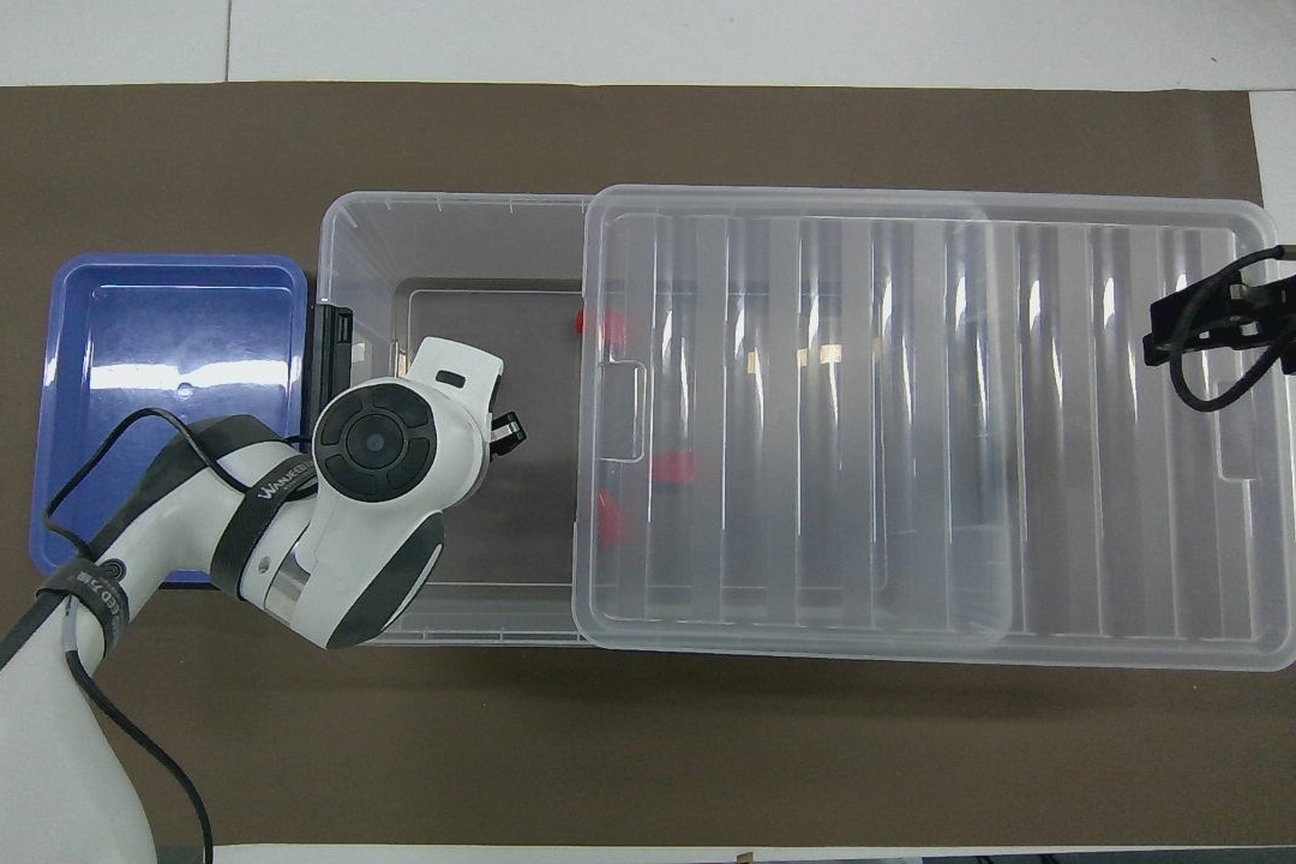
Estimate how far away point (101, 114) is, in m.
0.900
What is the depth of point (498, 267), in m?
0.879
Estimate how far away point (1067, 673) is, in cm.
82.9
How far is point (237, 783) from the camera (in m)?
0.816
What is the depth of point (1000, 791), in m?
0.815
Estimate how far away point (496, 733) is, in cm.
82.1
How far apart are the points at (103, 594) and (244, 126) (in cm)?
62.1
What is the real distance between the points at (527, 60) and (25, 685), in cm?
77.0
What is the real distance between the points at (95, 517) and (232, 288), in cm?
27.4
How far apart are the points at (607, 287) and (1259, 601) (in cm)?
58.0
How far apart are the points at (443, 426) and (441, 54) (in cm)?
59.6
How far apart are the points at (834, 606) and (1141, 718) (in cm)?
41.7
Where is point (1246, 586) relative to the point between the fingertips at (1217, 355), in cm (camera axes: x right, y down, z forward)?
10.4, 17.4, 10.3
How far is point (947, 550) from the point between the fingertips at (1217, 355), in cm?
23.0
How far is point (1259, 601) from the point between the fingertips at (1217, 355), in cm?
24.2
